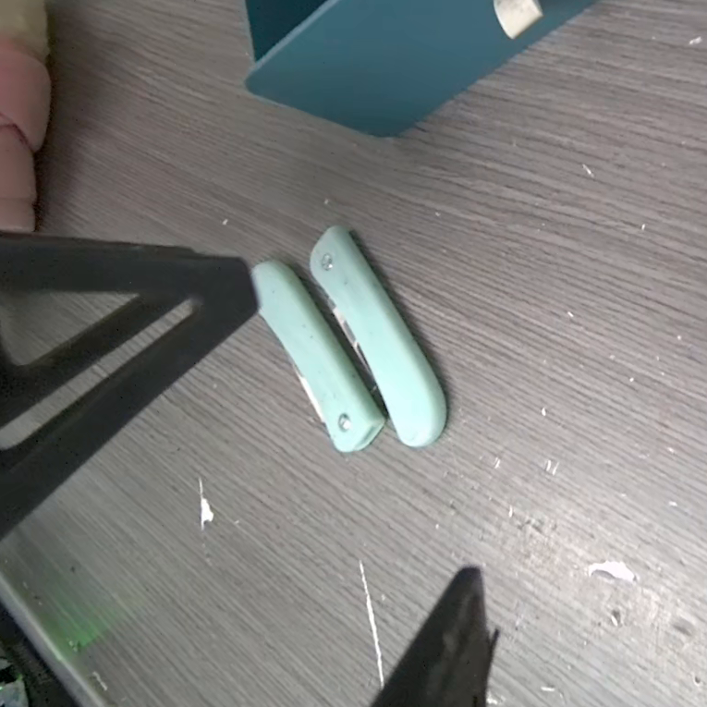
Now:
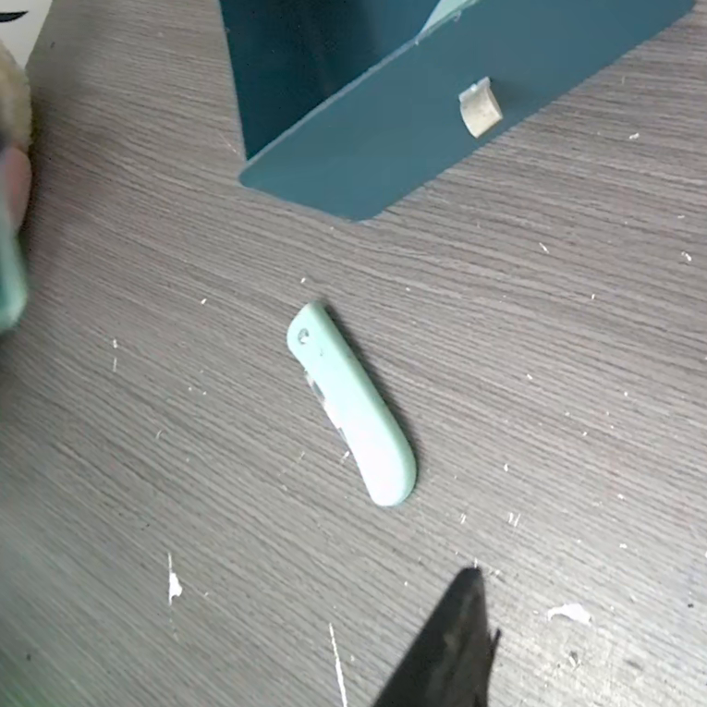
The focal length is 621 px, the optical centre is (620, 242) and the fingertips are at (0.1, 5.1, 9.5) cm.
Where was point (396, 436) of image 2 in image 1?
[425, 373]
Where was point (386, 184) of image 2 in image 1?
[411, 94]
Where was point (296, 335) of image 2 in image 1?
[319, 260]
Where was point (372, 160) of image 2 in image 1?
[395, 64]
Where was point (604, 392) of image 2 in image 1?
[655, 334]
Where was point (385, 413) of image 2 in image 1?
[413, 348]
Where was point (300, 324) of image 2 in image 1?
[324, 249]
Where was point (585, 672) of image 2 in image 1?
[628, 633]
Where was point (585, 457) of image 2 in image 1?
[632, 404]
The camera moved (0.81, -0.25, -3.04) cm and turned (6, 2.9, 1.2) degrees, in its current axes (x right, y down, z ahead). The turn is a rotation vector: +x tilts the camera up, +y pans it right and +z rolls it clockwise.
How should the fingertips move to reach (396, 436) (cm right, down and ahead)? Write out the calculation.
In image 1: (425, 373)
Lens distortion: small, but non-square pixels can throw off triangulation
Depth ≈ 26.0 cm
Right of the camera ≈ -9.4 cm
Down from the camera ≈ 7.6 cm
From the fingertips = (right, down, depth) − fingertips = (-9.4, 7.6, 26.0) − (0.1, 5.1, 9.5) = (-9.5, 2.5, 16.5) cm
Is that point where the fingertips would close? no
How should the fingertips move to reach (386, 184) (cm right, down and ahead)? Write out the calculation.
In image 1: (411, 94)
Lens distortion: small, but non-square pixels can throw off triangulation
Depth ≈ 27.7 cm
Right of the camera ≈ -10.4 cm
Down from the camera ≈ -2.4 cm
From the fingertips = (right, down, depth) − fingertips = (-10.4, -2.4, 27.7) − (0.1, 5.1, 9.5) = (-10.5, -7.5, 18.2) cm
Is that point where the fingertips would close? no
